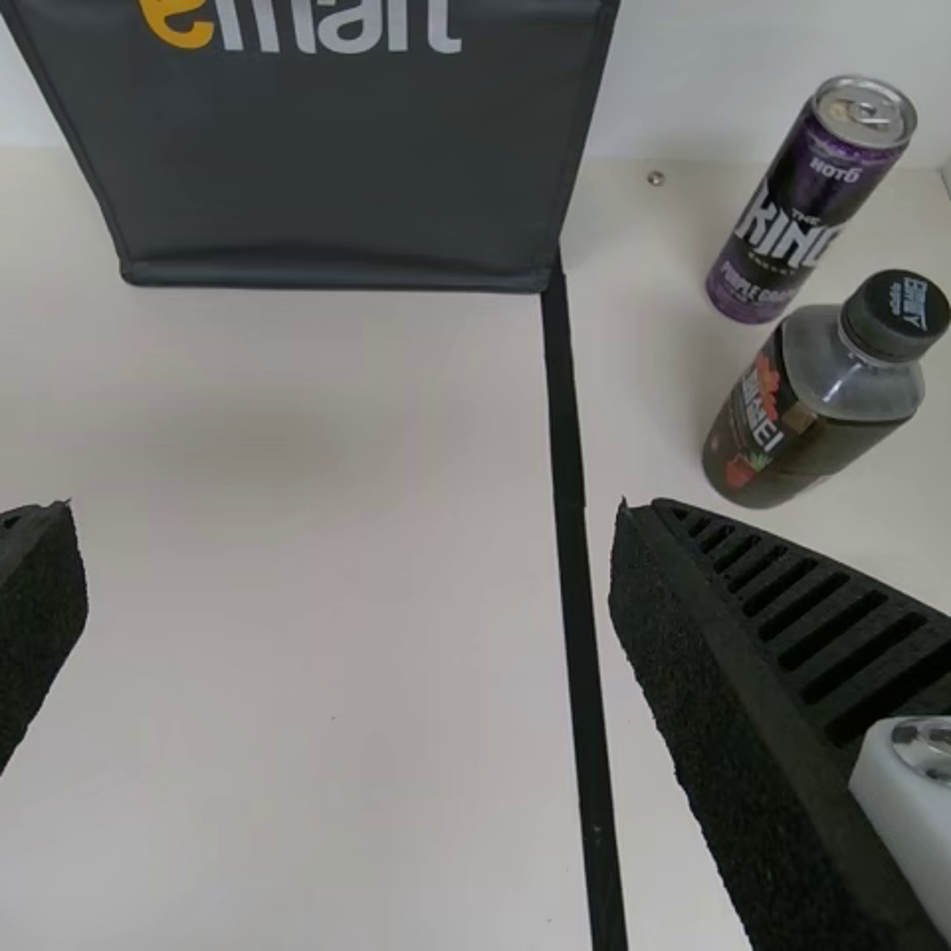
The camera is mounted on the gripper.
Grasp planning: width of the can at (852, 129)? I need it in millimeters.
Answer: ~54mm.
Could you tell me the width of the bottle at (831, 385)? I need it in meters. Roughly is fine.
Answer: ~0.07m.
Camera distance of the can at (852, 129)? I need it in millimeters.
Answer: ~403mm.
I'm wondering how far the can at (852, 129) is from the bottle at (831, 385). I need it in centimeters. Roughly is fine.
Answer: ~15cm.
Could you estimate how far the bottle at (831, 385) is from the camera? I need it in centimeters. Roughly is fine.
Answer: ~36cm.
